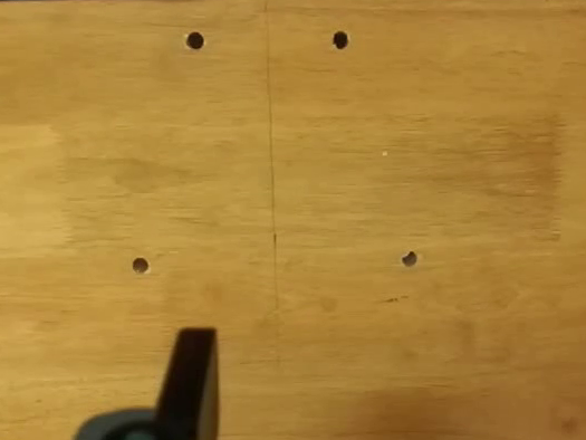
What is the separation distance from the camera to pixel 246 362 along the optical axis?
1.632 feet

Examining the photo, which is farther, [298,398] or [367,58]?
[298,398]

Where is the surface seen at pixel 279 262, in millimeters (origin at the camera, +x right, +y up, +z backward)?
(-8, -26, -486)

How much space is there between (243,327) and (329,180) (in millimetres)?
103

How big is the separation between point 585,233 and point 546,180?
40mm

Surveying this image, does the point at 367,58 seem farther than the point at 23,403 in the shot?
No

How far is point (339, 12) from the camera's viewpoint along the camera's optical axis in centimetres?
45.9

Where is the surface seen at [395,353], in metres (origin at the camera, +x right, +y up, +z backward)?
(0.063, -0.082, -0.496)

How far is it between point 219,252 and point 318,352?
0.282 feet

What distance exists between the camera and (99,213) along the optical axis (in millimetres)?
482

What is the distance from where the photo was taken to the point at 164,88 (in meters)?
0.468

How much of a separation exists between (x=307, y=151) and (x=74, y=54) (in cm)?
14.1

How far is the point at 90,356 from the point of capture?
19.61 inches

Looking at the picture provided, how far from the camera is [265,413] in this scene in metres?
0.504

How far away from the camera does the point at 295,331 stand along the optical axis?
49.4cm

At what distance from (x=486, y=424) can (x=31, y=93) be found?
33.6cm

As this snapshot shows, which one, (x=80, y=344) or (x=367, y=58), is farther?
(x=80, y=344)

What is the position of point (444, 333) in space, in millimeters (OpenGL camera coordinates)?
(92, -69, -493)

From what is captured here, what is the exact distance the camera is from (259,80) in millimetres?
467

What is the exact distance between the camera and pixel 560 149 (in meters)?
0.472

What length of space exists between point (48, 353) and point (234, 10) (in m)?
0.233
